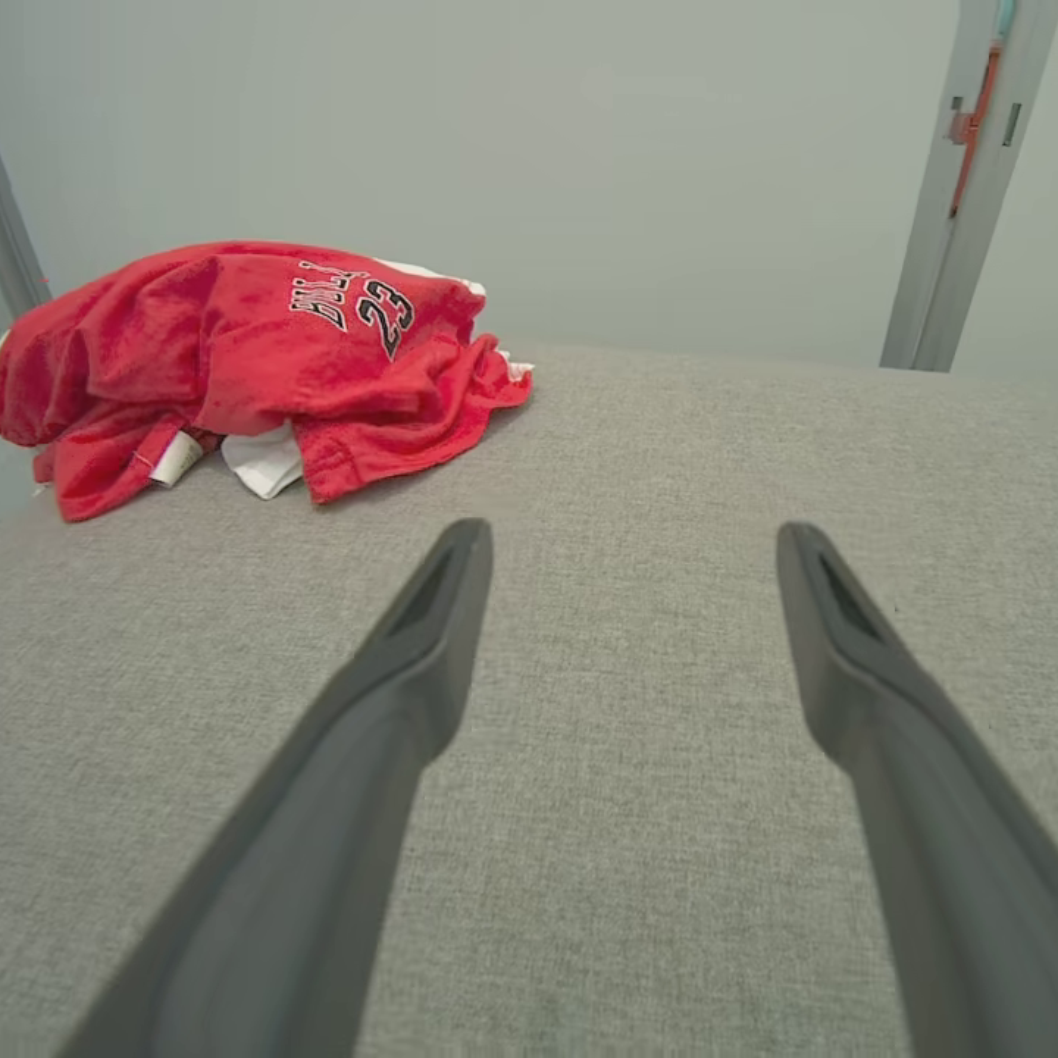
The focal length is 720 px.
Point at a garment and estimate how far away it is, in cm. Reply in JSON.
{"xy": [247, 359], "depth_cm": 30.6}
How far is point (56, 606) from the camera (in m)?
0.265
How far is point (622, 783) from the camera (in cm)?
20.5
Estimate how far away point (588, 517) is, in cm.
30.1
